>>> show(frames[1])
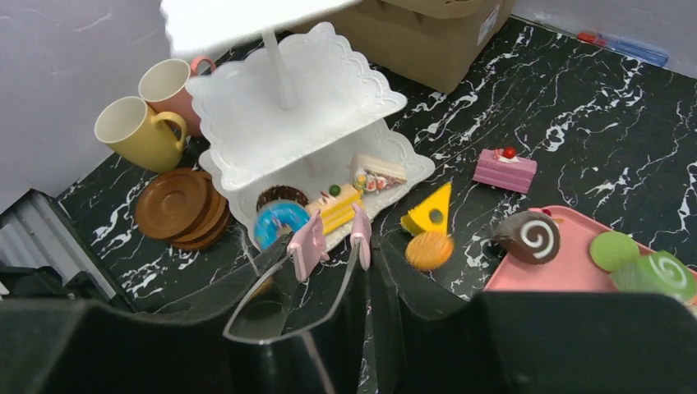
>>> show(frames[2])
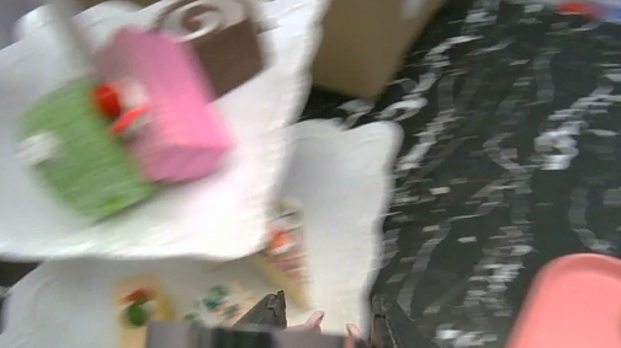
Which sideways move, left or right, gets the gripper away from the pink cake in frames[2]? right
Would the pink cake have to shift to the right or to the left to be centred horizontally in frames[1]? left
